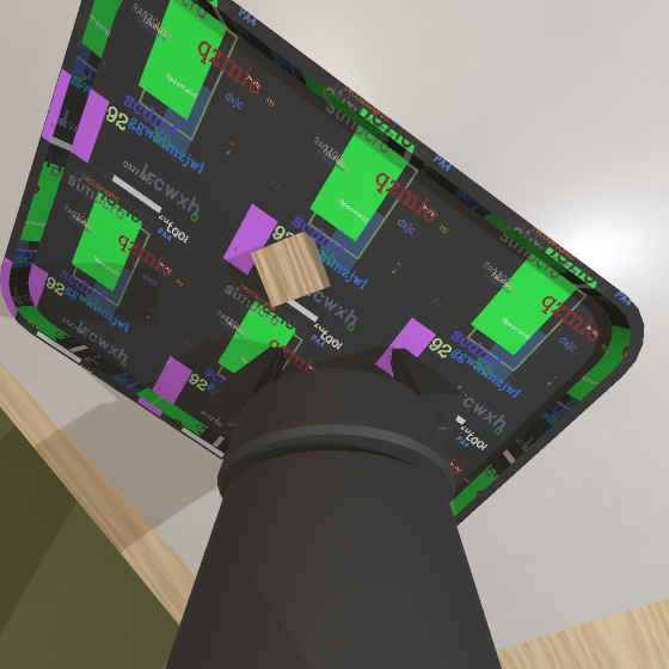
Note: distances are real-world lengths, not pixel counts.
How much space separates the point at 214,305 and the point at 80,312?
91 mm

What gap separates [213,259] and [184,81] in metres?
0.09

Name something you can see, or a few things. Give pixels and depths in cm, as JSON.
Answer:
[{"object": "tray", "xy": [259, 163], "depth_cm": 13.7}, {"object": "cube", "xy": [290, 269], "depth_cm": 12.1}]

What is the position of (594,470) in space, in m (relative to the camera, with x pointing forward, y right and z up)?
(0.158, 0.156, -0.082)

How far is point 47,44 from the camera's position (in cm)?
13.8

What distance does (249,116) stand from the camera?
0.435 feet

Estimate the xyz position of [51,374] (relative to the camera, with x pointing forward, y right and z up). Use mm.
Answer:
(185, -199, -28)

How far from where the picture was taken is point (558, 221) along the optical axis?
131mm

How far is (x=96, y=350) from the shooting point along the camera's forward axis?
0.17 meters

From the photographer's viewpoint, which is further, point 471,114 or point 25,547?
point 25,547

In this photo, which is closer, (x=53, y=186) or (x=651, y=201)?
(x=651, y=201)

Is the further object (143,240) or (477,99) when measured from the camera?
(143,240)

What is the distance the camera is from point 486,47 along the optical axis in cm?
11.9

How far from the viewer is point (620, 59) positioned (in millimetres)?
115

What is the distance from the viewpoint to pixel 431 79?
0.12 meters

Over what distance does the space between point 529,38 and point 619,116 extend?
2.11 inches

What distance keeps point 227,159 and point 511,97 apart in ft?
0.46

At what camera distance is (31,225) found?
0.15 metres
